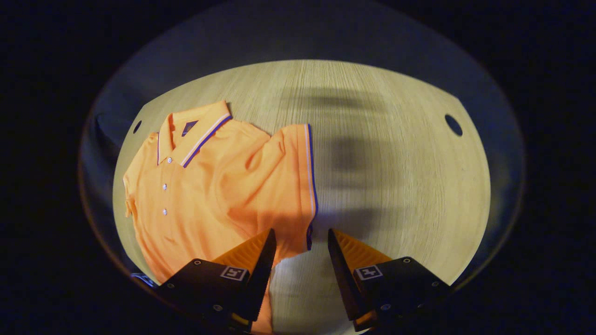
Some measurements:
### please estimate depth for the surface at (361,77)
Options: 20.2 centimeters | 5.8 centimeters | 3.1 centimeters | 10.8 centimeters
20.2 centimeters

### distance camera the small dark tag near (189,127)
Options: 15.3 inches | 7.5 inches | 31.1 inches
7.5 inches

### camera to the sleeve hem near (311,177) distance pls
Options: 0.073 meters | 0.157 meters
0.157 meters

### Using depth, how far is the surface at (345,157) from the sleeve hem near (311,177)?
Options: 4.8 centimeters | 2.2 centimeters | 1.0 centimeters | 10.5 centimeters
4.8 centimeters

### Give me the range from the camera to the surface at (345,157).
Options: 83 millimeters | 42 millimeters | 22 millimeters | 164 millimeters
164 millimeters

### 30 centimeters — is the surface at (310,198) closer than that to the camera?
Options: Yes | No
Yes

